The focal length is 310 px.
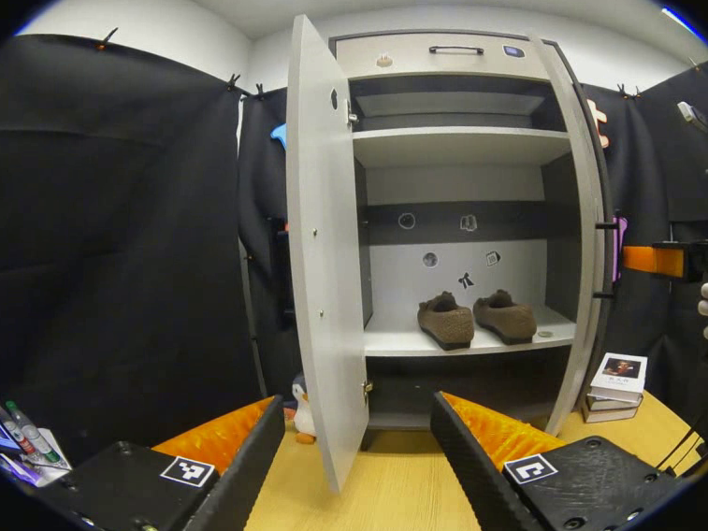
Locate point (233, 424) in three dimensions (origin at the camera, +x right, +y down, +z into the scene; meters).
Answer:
(-0.056, 0.082, 0.111)

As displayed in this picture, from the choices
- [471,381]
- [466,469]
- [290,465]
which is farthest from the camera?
[471,381]

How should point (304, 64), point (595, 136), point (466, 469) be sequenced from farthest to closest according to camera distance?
point (595, 136), point (304, 64), point (466, 469)

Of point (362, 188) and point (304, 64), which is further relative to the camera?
point (362, 188)

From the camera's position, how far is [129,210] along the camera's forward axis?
66.8 cm

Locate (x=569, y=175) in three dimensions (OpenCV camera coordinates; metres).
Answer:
(0.497, -0.241, 0.535)

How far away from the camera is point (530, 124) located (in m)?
0.657

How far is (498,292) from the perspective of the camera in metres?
0.599

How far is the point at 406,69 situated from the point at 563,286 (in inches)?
26.81

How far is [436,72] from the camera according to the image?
46.0cm

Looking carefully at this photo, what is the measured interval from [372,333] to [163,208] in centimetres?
75.2

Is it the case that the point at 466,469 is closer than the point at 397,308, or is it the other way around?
the point at 466,469

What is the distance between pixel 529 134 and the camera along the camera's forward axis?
451 millimetres

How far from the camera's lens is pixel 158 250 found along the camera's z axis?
0.774 metres

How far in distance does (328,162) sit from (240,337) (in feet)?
3.151

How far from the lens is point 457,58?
44.2 centimetres

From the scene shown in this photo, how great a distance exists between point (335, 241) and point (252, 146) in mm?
925

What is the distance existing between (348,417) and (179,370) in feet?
2.291

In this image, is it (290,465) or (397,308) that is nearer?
(290,465)

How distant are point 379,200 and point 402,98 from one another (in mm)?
318

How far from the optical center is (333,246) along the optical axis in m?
0.389

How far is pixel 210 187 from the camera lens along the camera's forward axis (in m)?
0.956

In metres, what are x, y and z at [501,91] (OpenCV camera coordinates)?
(0.334, -0.459, 0.516)
